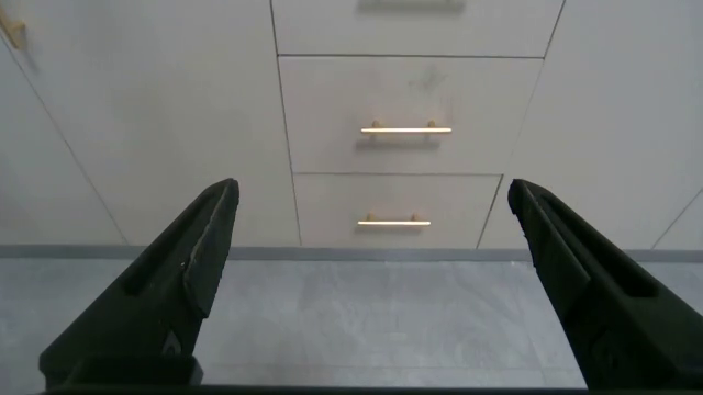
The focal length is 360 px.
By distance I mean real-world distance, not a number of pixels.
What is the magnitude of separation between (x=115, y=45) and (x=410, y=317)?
2.391ft

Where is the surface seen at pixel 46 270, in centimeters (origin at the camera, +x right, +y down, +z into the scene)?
(-72.2, 17.7, 85.4)

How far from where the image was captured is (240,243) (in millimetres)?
844

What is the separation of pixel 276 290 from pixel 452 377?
0.41 meters

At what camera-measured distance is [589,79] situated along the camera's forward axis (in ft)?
1.84

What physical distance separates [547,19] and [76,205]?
3.029 feet

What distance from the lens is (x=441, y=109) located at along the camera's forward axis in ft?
1.95

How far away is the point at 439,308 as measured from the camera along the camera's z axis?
2.643 ft

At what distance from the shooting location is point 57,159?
2.176 feet

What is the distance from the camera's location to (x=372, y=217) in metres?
0.78

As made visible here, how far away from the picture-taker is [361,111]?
597mm

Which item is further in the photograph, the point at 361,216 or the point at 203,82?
the point at 361,216

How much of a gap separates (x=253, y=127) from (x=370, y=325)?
47.6 centimetres

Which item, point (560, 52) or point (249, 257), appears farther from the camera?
point (249, 257)

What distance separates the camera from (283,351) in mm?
733

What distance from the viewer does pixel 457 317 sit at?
794 mm

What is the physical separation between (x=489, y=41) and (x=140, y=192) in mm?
691

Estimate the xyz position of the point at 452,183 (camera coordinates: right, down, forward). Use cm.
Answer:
(20.1, -2.5, 71.1)

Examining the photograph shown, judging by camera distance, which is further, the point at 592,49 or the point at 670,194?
the point at 670,194

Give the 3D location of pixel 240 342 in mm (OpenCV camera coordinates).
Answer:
(-226, 303, 740)

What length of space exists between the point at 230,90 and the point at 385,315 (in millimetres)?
552
